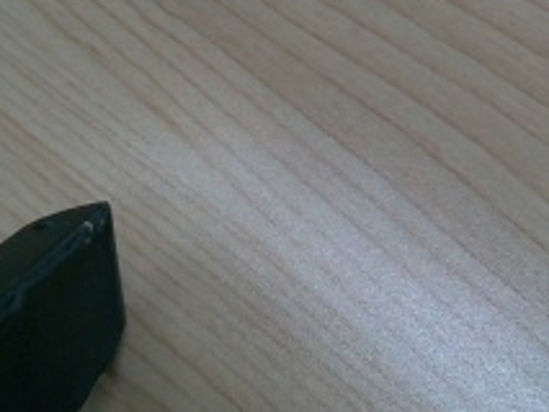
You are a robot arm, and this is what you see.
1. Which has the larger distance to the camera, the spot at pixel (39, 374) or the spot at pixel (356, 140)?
The spot at pixel (356, 140)
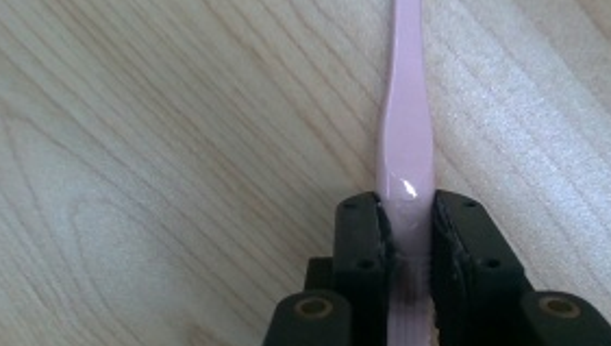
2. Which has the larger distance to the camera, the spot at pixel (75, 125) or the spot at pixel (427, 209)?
The spot at pixel (75, 125)
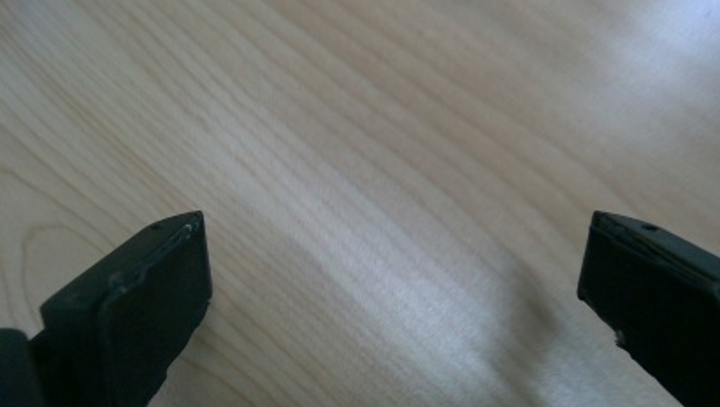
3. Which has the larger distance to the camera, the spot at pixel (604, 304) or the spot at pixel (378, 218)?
The spot at pixel (378, 218)
